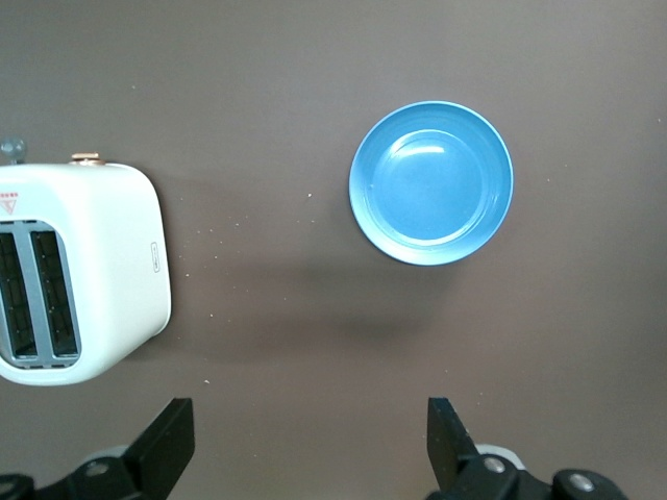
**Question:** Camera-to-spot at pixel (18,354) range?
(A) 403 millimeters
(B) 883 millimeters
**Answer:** A

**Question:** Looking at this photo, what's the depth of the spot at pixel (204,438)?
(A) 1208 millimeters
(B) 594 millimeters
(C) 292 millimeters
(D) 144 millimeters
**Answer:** B

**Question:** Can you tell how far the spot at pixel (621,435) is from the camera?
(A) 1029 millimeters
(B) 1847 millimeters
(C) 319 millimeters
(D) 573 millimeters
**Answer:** D

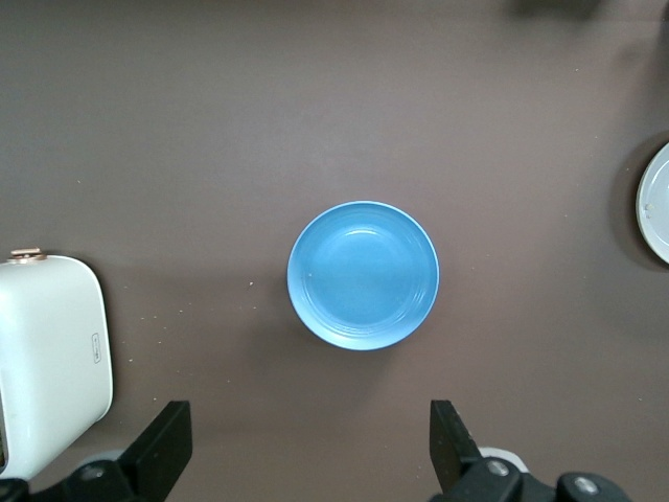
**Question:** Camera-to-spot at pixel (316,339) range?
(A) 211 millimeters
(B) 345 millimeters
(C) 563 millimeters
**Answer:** C

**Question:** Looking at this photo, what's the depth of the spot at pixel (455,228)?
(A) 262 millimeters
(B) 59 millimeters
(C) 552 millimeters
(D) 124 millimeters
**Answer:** C

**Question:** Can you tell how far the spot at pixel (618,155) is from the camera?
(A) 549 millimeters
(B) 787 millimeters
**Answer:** A

